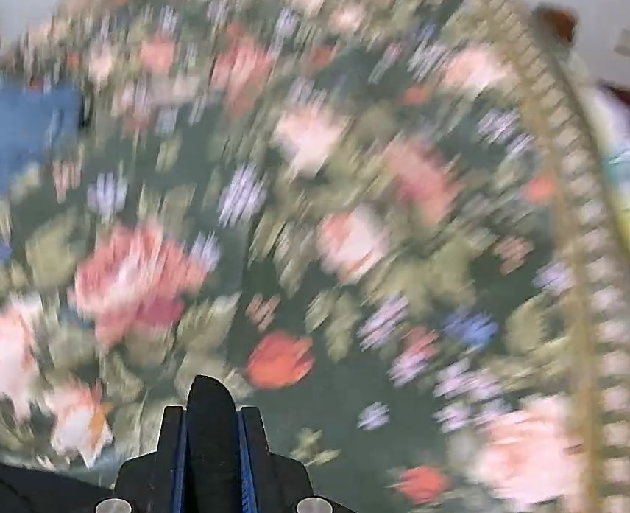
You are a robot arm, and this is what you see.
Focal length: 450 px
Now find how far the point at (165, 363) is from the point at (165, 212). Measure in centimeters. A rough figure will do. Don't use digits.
Eight centimetres
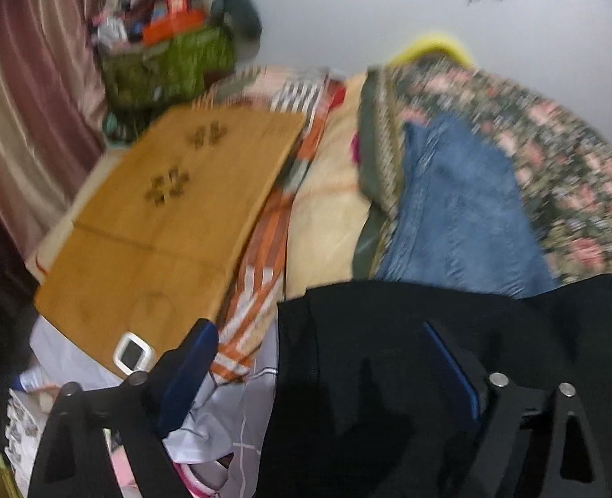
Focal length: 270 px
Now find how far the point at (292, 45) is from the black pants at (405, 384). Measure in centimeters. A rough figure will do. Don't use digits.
One hundred forty centimetres
